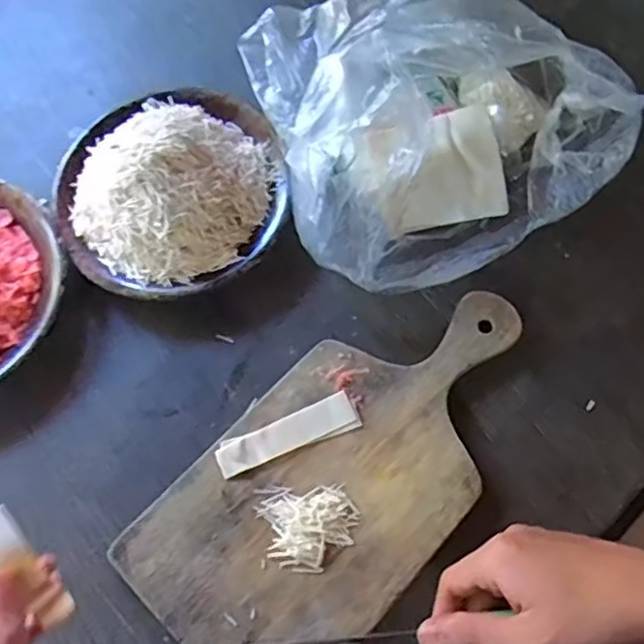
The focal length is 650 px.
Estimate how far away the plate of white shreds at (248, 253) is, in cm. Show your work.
Edge pixels: (53, 193), (288, 193)
Physical span ≈ 18.6 cm
Span in the image = 288 − 53 = 235 px
Distance = focal length × physical span / span in the image = 650 × 18.6 / 235 = 51.4 cm
